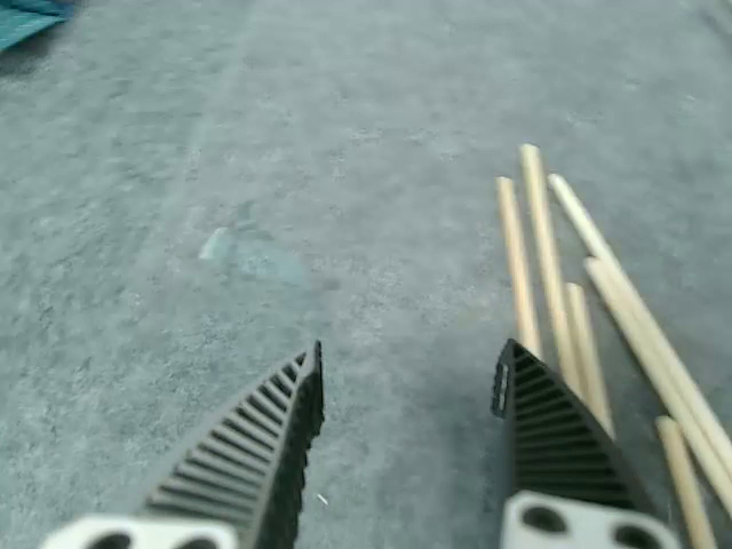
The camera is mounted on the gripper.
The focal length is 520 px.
How far back from the lens is the spot at pixel (48, 246)? 25.9 cm.
Is the spot at pixel (133, 62) farther from the camera than the spot at pixel (212, 173), or is it the other way around? The spot at pixel (133, 62).
which is nearer, the spot at pixel (439, 347) or the spot at pixel (203, 161) The spot at pixel (439, 347).
What's the camera depth reading for the spot at pixel (724, 112)? 22.2 cm.
From where this photo was taken, how far away is the spot at pixel (40, 333)? 23.6 cm.
In three-dimensional space, how far apart are the spot at pixel (439, 347) and the spot at pixel (133, 62)? 26.0 cm.
